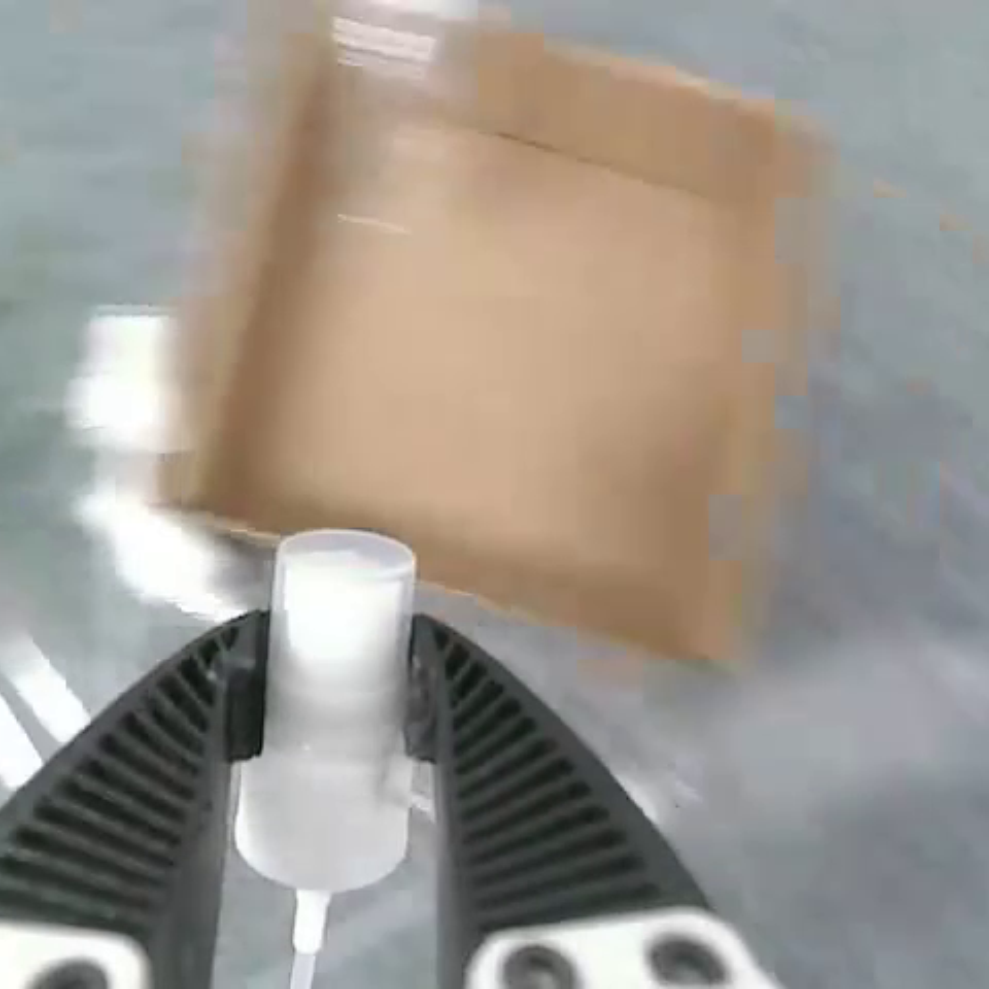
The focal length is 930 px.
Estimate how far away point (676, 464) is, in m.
0.310
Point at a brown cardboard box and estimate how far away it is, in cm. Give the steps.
Location: (495, 324)
Edges: (231, 234), (777, 393)
Apparent span = √((777 − 231)² + (393 − 234)²) = 569 px
Actual span ≈ 18.7 cm
Depth = focal length × actual span / apparent span = 930 × 18.7 / 569 = 30.6 cm
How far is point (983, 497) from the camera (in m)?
0.299
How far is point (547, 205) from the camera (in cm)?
32.4
